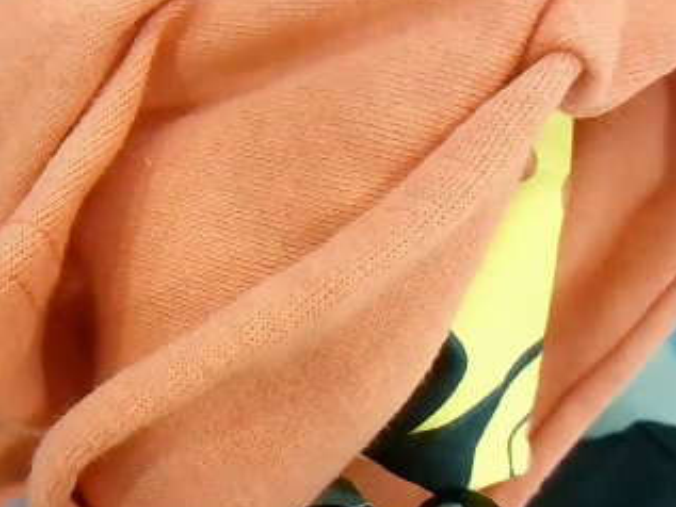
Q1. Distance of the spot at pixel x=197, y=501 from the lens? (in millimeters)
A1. 93 mm or so.

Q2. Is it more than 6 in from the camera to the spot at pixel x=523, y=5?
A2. no

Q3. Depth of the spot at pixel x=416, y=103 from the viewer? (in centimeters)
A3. That's 8.8 cm.

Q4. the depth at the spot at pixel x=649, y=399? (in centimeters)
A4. It's 57.1 cm away.

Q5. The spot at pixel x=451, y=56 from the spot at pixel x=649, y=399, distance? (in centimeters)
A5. My estimate is 55.5 cm.

